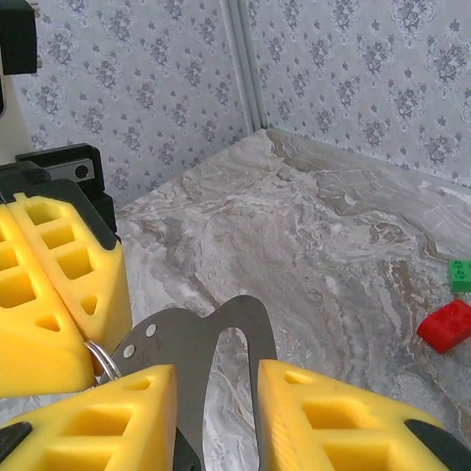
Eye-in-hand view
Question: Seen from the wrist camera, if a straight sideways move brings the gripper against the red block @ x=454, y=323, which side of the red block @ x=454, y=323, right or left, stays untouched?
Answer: right

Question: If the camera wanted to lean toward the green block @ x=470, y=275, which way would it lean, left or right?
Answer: right

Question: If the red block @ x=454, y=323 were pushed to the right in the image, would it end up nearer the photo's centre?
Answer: no

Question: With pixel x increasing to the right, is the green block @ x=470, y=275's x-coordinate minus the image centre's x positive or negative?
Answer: positive

